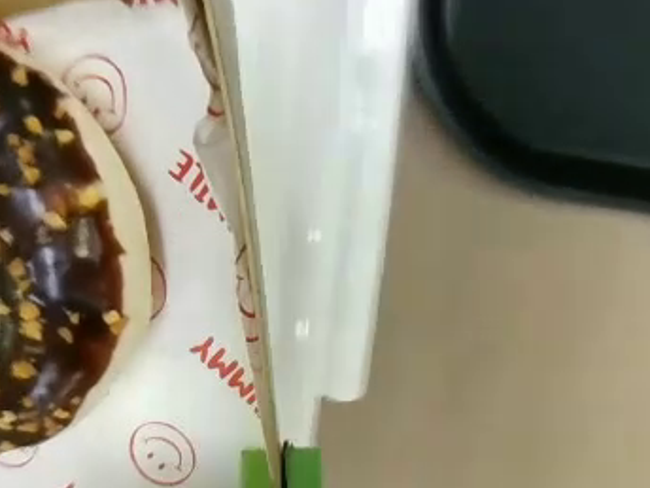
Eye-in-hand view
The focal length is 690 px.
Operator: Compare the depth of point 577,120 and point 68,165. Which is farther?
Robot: Point 577,120
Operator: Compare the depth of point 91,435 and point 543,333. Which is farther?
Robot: Point 543,333
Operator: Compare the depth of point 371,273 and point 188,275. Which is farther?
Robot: Point 371,273
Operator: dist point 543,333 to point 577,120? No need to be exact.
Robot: 81 mm
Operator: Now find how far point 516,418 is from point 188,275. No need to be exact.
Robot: 172 mm
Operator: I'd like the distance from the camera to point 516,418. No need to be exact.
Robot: 263 mm
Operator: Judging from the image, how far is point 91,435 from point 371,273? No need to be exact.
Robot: 106 mm
